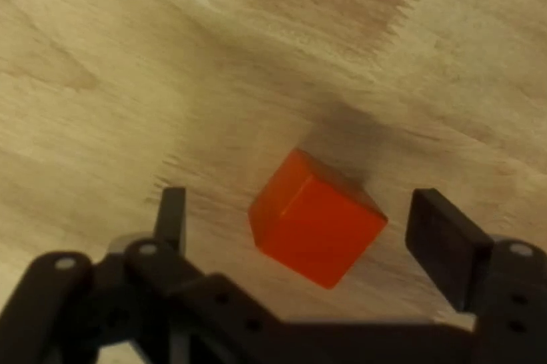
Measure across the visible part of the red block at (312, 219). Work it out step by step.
Physical size ≈ 4.1 cm
Edge pixels: (266, 184), (360, 256)
Apparent size = √((360 - 266)² + (256 - 184)²) = 118 px
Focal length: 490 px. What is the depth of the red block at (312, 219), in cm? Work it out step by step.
Depth = focal length · physical size / apparent size = 490 · 4.1 / 118 = 17.0 cm
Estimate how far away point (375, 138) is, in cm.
18.1
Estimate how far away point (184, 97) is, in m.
0.176
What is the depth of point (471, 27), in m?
0.168
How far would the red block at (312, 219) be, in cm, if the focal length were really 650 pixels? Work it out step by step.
Depth = focal length · physical size / apparent size = 650 · 4.1 / 118 = 22.6 cm
